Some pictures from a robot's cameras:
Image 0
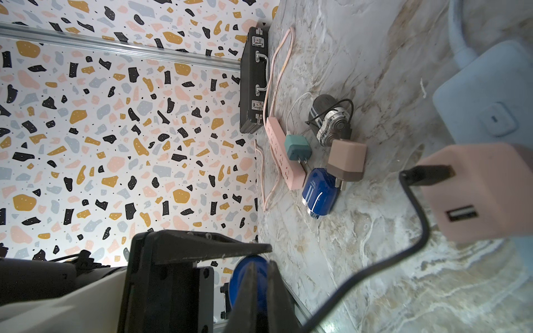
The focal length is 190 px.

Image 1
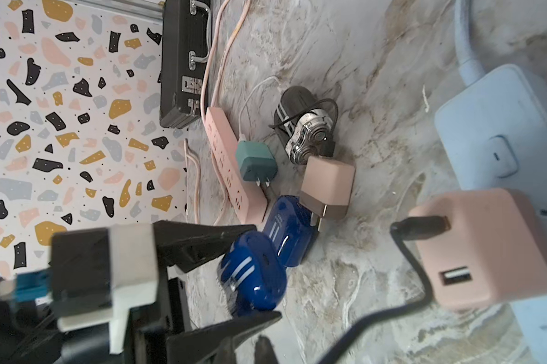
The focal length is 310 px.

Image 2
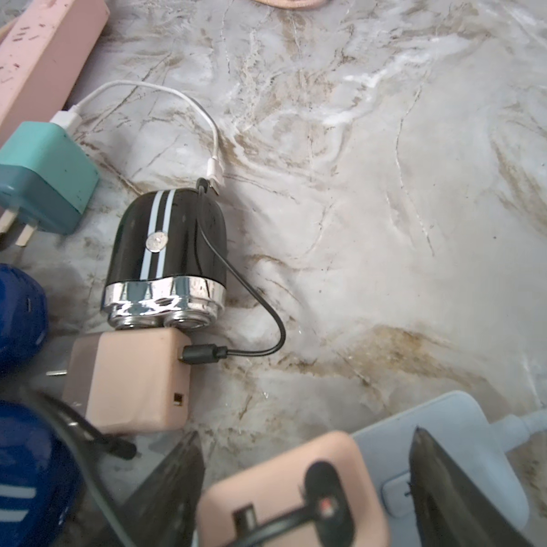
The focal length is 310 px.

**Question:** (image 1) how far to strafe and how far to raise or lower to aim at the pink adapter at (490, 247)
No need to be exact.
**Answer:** 0.09 metres right, then 0.02 metres up

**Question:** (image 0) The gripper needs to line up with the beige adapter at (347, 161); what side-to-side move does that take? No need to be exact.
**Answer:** 0.10 metres right

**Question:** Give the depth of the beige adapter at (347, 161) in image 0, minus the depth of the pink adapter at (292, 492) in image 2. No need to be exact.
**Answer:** 0.15 metres

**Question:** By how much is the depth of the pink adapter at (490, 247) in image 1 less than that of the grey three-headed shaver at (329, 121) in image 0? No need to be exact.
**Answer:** 0.14 metres

